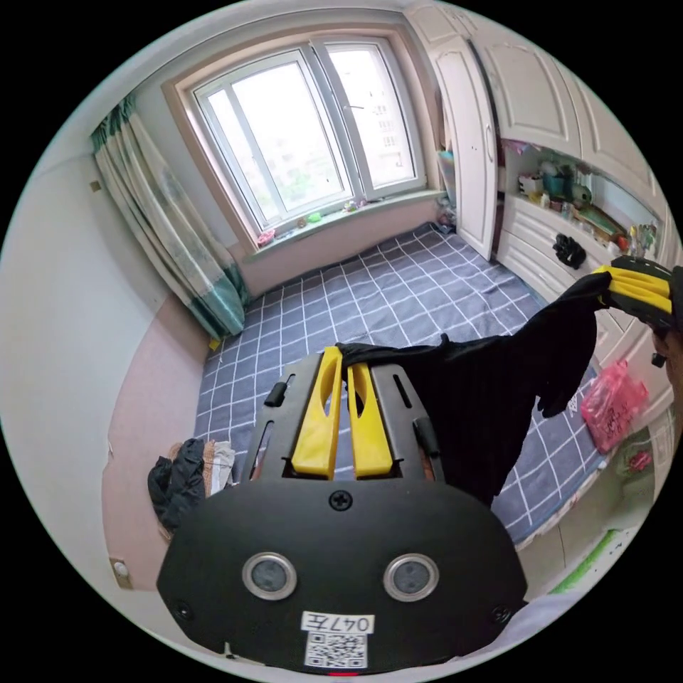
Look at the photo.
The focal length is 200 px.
> The surface at 409,176 is how far from the camera?
Options: 70cm | 135cm
135cm
> What's the z-distance of the surface at 252,360 from the camera?
Options: 129cm | 486cm | 251cm
129cm
> please estimate depth for the surface at 335,332
Options: 247cm | 173cm | 121cm | 85cm
121cm
> How far off is the surface at 196,499 from whoever took this picture?
Options: 56cm | 37cm
56cm
> Along the viewing direction, how far away is the surface at 319,331?
Options: 931cm | 126cm | 245cm | 478cm
126cm
